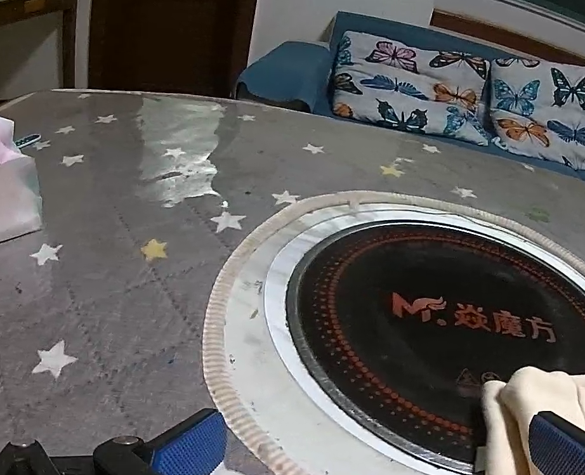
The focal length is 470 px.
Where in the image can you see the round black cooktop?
[440, 323]
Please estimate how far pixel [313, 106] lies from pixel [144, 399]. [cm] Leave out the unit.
129.3
